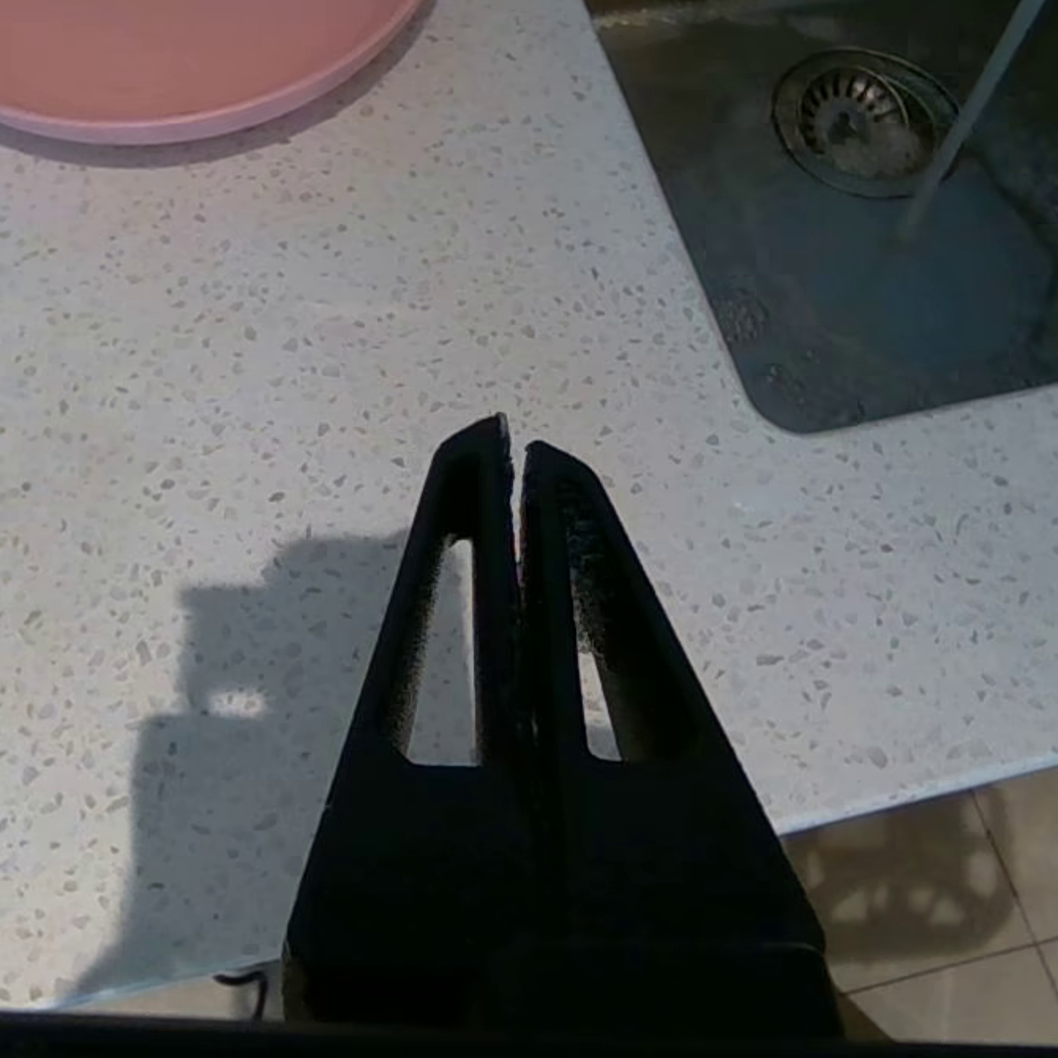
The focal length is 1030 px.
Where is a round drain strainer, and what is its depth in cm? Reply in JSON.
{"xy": [862, 108], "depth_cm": 64.3}
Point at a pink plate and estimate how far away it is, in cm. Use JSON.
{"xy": [139, 33], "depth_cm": 34.6}
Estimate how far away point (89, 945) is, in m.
0.235
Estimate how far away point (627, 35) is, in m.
0.656
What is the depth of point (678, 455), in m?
0.287
